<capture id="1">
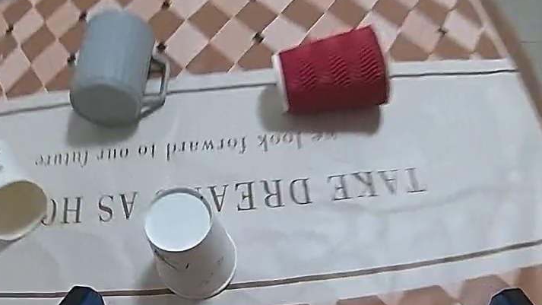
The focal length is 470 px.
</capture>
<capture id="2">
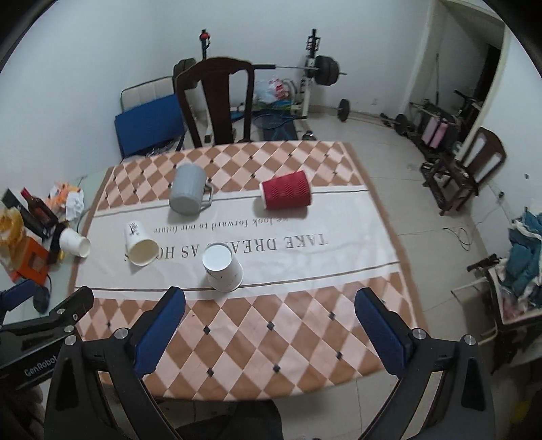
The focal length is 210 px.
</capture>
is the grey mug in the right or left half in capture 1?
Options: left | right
left

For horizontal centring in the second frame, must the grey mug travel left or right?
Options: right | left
right

